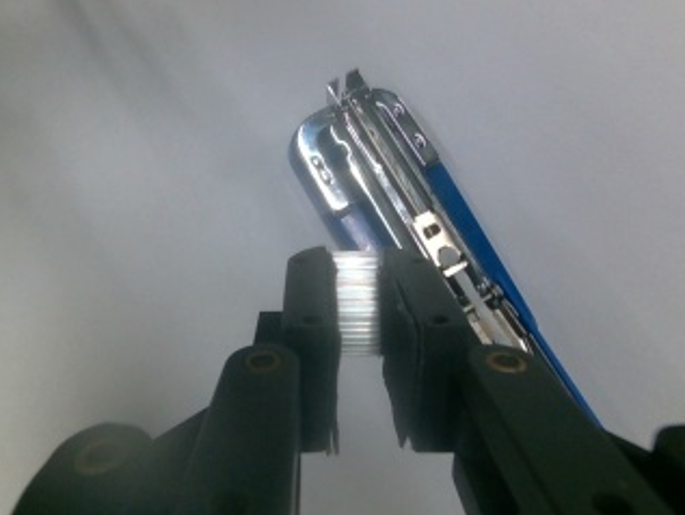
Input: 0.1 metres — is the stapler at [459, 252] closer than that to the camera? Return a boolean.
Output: False
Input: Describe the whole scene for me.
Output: A dark gripper reaches in from the bottom of the picture, holding a silvery, ridged strip that looks like staples between its jaws. Beyond it, a shiny metal and blue stapler lies at a slant on a plain, pale surface. Nothing else stands out around them.
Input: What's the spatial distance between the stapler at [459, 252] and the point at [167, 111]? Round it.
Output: About 0.16 metres
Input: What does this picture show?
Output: It shows a dark gripper holding what looks like a strip of staples in front of a blue and silver stapler.
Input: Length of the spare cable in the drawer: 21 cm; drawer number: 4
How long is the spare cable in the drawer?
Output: The spare cable in the drawer is 21 cm long.
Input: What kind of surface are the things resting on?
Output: A plain, pale grey-white surface
